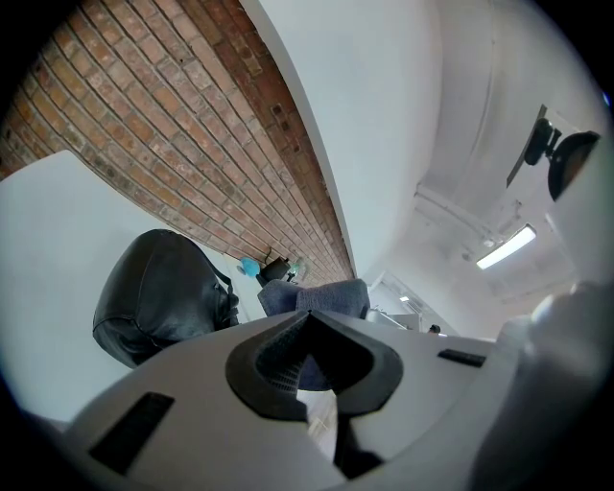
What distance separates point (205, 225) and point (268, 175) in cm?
36.0

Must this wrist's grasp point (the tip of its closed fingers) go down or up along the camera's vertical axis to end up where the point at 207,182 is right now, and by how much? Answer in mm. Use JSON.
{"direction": "up", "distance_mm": 283}

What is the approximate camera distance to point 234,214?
24.69 inches

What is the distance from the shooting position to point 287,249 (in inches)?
40.64

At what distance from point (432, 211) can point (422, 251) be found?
4.160ft

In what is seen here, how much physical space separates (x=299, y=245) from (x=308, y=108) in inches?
33.25

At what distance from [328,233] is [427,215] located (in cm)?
229.4

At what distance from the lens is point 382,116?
0.580 m

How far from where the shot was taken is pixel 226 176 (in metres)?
0.508

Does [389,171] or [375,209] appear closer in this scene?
[389,171]

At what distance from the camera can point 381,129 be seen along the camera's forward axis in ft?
2.100

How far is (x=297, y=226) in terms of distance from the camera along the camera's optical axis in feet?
3.120

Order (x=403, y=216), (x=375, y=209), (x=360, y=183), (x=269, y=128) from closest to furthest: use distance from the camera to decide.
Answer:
(x=269, y=128) → (x=360, y=183) → (x=375, y=209) → (x=403, y=216)

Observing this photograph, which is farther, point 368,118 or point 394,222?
point 394,222

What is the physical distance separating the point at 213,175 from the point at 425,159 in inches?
83.67

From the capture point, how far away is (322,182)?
840 mm

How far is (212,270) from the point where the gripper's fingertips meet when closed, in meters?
0.404

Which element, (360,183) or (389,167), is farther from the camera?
(389,167)

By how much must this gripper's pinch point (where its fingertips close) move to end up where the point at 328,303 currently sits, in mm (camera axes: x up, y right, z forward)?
(-12, 16, 36)

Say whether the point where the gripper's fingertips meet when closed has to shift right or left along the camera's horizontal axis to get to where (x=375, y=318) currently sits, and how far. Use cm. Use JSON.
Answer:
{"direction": "right", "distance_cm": 7.4}

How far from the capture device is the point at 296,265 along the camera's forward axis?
41.12 inches

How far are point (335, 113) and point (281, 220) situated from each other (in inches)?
23.30

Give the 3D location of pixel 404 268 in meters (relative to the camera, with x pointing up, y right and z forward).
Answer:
(-0.640, 2.328, 3.026)

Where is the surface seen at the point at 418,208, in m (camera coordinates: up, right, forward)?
(0.628, 2.103, 2.275)

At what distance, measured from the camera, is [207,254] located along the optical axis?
0.588m

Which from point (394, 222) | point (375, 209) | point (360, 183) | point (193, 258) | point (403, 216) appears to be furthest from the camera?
point (403, 216)

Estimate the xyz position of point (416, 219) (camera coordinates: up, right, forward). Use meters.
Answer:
(0.472, 2.265, 2.529)
